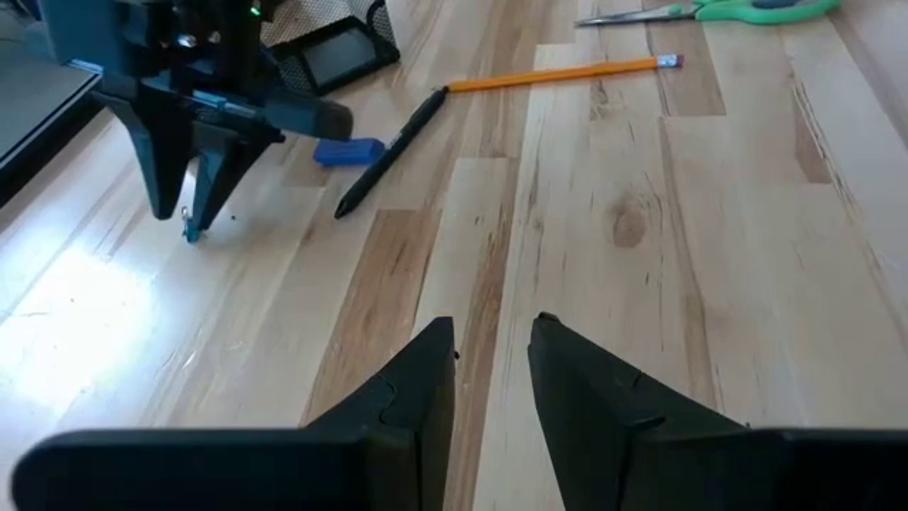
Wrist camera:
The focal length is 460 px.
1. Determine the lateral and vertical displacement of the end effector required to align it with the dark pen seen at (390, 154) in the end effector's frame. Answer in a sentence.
In the plane perpendicular to the gripper's axis, the tool must move to align with the dark pen seen at (390, 154) by 57 mm left and 16 mm up.
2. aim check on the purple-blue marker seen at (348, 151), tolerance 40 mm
Nope
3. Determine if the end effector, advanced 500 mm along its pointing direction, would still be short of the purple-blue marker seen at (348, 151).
Nope
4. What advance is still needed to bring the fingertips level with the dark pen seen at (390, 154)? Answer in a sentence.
Depth-wise, along the approach, the dark pen seen at (390, 154) lies in front of the fingers by 224 mm.
